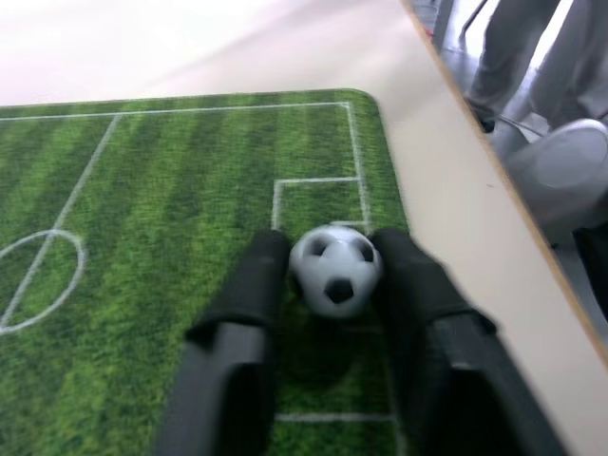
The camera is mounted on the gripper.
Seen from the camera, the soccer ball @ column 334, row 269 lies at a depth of 83 millimetres.
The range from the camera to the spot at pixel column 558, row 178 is 327 millimetres.
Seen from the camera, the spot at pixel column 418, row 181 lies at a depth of 136 millimetres.
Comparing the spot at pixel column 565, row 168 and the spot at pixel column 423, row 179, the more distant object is the spot at pixel column 565, row 168.
